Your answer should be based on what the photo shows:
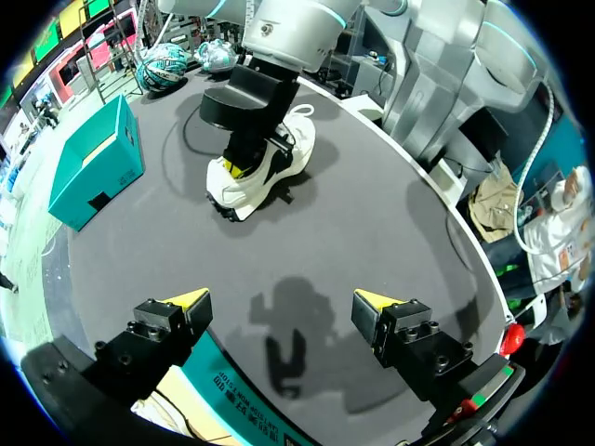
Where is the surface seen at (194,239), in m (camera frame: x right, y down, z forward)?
(-0.184, 0.031, 0.340)

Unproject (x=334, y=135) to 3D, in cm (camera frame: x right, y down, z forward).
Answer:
(11.3, -23.3, 47.9)

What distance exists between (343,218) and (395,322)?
0.32 metres

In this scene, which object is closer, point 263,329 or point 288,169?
point 263,329

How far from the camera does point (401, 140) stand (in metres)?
0.71

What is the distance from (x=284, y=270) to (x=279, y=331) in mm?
105

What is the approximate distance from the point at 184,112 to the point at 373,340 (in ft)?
2.33

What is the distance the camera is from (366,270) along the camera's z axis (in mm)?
338

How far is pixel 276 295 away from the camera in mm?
312

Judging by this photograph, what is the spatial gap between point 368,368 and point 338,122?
0.61 meters

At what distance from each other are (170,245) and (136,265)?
0.10 metres

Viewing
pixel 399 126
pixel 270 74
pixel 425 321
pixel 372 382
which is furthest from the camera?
pixel 399 126

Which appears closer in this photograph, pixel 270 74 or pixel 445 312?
pixel 270 74

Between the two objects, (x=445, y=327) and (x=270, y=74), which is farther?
(x=445, y=327)

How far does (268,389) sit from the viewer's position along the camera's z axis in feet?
0.79

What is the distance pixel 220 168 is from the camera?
0.943 ft

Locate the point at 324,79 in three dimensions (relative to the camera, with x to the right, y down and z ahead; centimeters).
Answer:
(42.3, -183.3, 200.7)

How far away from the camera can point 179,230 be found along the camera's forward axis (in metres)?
0.34

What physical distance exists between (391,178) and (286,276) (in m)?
0.34

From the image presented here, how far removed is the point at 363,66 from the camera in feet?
3.01

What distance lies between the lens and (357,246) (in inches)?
14.01

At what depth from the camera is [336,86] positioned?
1.91m

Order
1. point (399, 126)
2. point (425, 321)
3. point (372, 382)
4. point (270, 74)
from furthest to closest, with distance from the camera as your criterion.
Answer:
point (399, 126)
point (372, 382)
point (270, 74)
point (425, 321)
